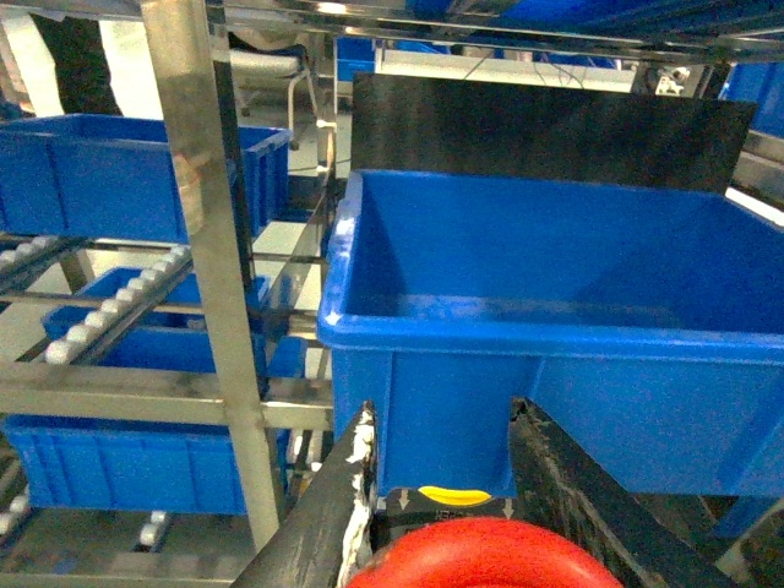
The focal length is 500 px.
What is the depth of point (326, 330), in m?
0.286
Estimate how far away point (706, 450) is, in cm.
35.8
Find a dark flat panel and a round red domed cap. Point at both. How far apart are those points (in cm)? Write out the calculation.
Dark flat panel: at (553, 129), depth ~ 57.0 cm
Round red domed cap: at (483, 556), depth ~ 6.2 cm
Gap across the image ~ 28.5 cm
Depth gap = 57.0 - 6.2 = 50.8 cm
Straight-line distance = sqrt(gap across the image**2 + depth gap**2) = sqrt(28.5**2 + 50.8**2) = 58.2 cm
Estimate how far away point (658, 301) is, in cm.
66.4
